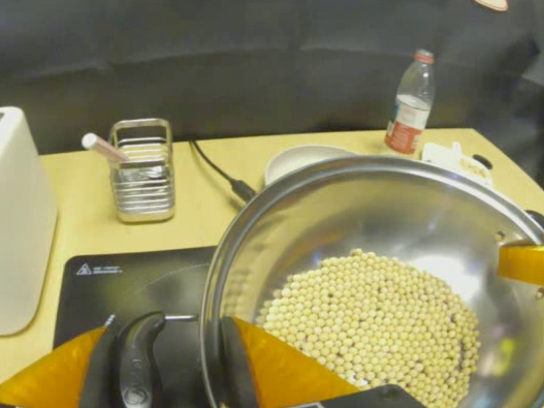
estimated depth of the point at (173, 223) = 41.1 cm
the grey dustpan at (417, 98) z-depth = not in the image
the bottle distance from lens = 51.9 cm
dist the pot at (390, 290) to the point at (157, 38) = 47.4 cm
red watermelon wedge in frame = 0
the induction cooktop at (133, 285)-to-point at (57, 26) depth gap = 6.2 cm
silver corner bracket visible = 0
